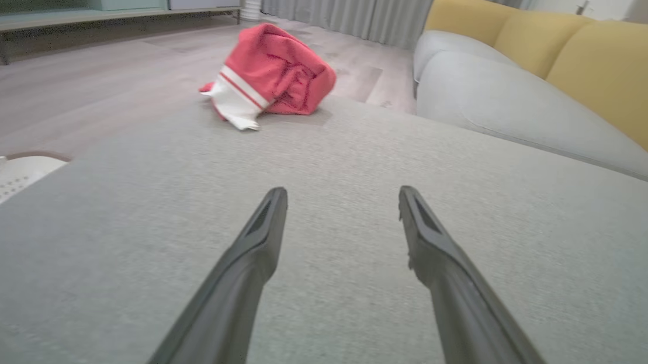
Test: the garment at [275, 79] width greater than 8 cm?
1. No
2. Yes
2. Yes
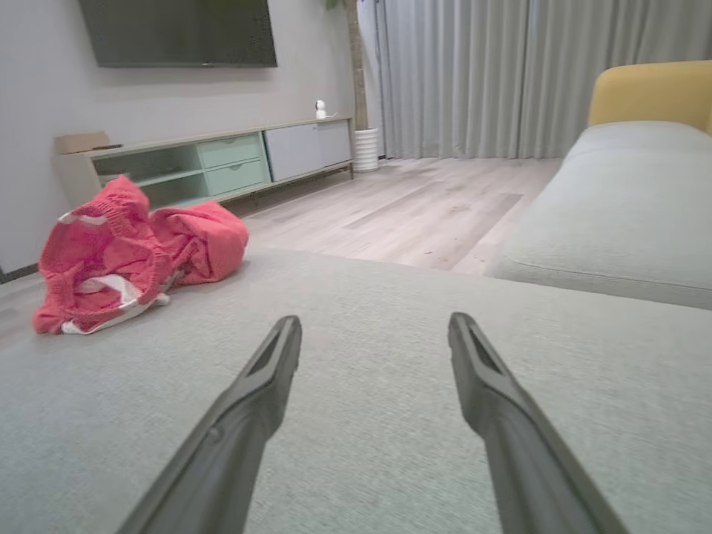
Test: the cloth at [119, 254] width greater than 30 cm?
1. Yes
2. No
2. No
